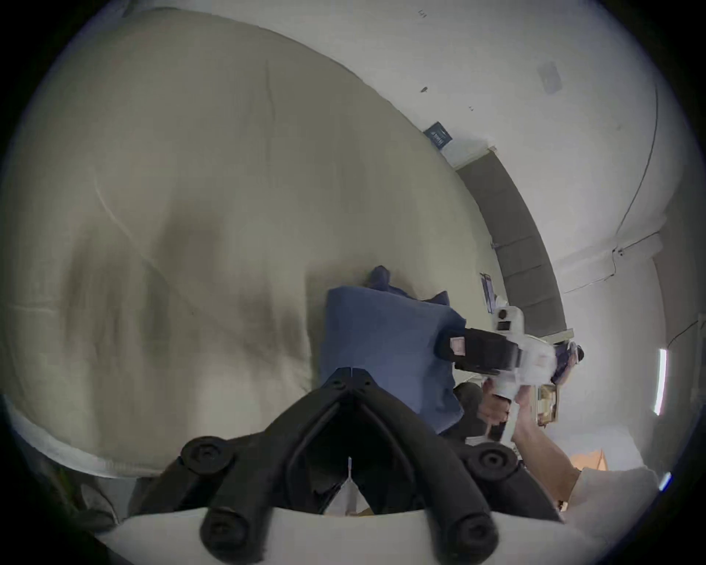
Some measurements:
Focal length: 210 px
Estimate how far from the lens the spot at pixel [343, 223] is. I need it in millimeters. around 235 mm
Estimate how far from the lens the spot at pixel [274, 376] is. I need it in millimeters. around 138 mm
Estimate how far from the lens the spot at pixel [190, 219] is. I need it in millimeters. around 121 mm
